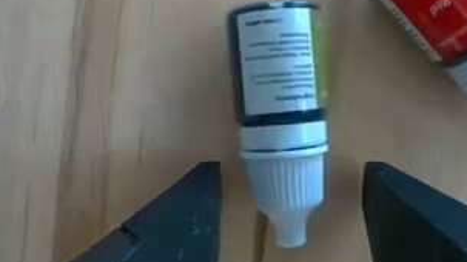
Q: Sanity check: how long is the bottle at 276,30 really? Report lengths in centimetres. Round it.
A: 5 centimeters
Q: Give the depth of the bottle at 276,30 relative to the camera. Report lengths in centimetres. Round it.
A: 9 centimeters
